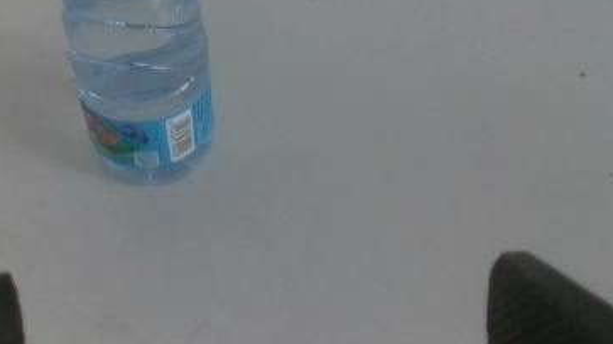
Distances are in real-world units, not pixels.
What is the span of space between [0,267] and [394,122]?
8.43 inches

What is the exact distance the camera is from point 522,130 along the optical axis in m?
0.417

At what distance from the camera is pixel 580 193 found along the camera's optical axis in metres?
0.394

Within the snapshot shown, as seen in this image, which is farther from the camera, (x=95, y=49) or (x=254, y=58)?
(x=254, y=58)

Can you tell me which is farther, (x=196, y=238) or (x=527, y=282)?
(x=196, y=238)

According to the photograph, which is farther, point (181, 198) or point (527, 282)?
point (181, 198)

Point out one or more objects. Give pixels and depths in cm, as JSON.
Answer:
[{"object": "bottle", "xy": [135, 32], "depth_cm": 30.1}]

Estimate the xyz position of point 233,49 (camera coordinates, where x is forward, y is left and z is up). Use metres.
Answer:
(0.447, 0.043, 0.072)

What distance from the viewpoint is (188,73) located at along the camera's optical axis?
332mm

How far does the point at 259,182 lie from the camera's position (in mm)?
391

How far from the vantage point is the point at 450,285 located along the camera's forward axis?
361 mm

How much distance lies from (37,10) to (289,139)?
0.609 ft

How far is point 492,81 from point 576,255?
0.112 meters

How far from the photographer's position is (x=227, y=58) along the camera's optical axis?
442 millimetres

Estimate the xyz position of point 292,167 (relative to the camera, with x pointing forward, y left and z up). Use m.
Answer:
(0.397, 0.007, 0.002)

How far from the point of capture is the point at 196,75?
33.9 centimetres

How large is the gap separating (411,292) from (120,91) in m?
0.159

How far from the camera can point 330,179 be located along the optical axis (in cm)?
39.4
